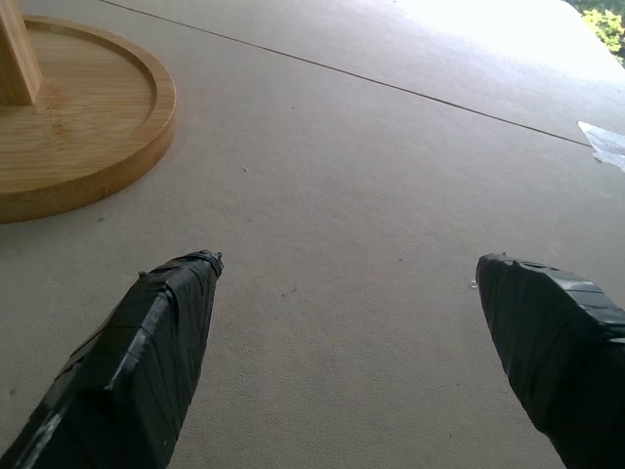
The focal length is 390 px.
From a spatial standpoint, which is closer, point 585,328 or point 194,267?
point 585,328

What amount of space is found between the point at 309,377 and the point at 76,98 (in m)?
0.155

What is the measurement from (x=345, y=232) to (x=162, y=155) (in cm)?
8.7

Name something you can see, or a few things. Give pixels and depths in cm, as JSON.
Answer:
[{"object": "wooden tree stand", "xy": [68, 117], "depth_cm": 15.9}]

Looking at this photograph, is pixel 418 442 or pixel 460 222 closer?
pixel 418 442

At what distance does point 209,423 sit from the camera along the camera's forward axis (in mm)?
104

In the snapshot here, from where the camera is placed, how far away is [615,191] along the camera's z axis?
24.4 centimetres

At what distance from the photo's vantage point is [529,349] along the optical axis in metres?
0.076

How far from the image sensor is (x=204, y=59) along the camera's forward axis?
0.769ft

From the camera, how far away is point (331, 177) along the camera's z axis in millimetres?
187

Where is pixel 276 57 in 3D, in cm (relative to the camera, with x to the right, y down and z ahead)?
(-2.0, -11.8, 25.6)

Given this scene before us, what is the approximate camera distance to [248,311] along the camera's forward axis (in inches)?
5.14

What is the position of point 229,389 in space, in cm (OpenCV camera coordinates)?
(-2.3, 4.5, 11.2)

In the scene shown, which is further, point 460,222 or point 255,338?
point 460,222

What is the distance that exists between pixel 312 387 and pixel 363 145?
13.7 centimetres

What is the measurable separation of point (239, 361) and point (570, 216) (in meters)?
0.198

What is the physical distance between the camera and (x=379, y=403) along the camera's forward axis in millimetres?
119

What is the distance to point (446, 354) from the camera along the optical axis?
0.136 meters
